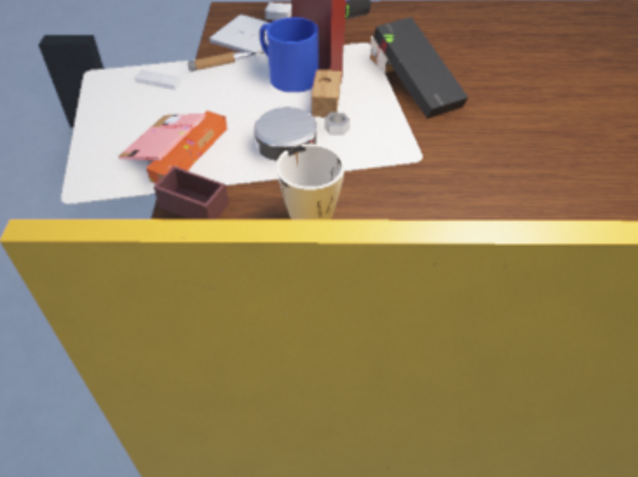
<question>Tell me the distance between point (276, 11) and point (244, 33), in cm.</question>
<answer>8.3</answer>
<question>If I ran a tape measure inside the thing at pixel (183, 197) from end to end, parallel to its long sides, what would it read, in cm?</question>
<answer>6.8</answer>
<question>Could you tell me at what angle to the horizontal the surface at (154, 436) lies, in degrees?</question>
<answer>90</answer>
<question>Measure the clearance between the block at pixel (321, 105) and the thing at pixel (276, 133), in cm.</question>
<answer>2.6</answer>
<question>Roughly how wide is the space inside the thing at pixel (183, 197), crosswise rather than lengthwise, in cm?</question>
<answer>3.5</answer>
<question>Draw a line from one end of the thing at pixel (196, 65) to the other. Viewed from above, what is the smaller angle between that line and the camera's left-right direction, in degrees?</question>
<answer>21</answer>
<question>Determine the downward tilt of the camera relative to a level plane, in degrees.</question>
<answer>49</answer>
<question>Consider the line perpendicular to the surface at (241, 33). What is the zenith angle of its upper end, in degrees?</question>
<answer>0</answer>
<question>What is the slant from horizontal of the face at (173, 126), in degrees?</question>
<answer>20</answer>
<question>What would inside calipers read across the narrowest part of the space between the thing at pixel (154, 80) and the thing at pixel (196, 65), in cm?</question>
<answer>2.4</answer>
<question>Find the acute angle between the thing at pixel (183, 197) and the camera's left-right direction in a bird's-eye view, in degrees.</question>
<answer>25</answer>
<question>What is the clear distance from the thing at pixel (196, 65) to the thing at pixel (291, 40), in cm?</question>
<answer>2.8</answer>
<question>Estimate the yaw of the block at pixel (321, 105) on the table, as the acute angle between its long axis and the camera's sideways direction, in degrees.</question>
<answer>84</answer>
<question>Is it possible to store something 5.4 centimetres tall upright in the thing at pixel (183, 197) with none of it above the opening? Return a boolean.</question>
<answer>False</answer>
